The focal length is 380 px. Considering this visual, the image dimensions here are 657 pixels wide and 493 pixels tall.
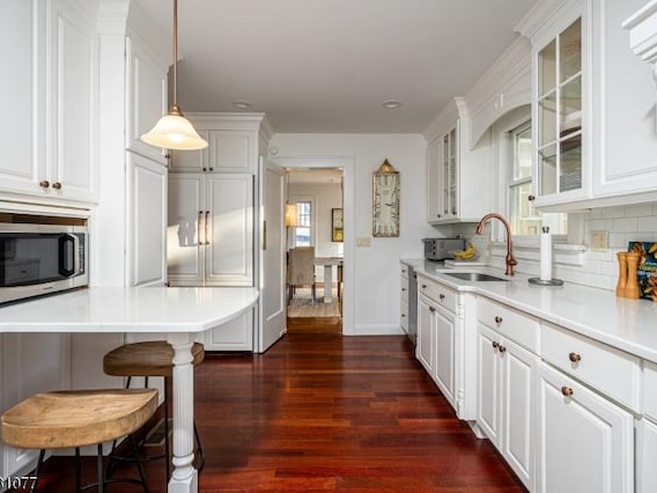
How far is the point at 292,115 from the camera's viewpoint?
3858mm

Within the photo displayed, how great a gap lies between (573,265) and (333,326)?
3251mm

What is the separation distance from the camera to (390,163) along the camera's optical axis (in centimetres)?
454

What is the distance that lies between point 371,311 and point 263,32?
3.18 meters

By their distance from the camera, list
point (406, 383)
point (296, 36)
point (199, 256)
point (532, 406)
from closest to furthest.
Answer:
point (532, 406), point (296, 36), point (406, 383), point (199, 256)

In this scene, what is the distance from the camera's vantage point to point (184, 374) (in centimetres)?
152

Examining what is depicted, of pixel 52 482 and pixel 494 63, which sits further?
pixel 494 63

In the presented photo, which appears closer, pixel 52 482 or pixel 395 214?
pixel 52 482

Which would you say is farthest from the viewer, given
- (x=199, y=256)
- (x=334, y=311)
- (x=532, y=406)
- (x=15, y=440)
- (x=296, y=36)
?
(x=334, y=311)

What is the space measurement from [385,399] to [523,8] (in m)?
2.57

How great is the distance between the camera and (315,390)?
2.89 meters

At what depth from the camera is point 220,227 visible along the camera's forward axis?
383 cm

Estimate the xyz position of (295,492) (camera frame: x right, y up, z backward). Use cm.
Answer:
(-15, -113, -174)

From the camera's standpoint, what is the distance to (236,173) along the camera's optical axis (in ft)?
12.7

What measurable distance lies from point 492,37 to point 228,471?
2.89m

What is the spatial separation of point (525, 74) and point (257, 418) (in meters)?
2.80

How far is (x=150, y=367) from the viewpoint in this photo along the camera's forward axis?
1778mm

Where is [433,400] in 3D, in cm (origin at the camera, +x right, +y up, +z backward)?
(75, -110, -267)

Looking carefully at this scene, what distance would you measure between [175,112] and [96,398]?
3.89 ft

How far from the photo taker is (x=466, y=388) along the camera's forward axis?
2.20 metres

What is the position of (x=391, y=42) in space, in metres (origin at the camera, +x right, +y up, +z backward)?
(0.41, 1.31, -2.40)

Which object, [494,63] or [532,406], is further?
[494,63]

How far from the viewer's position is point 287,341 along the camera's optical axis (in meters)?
4.25
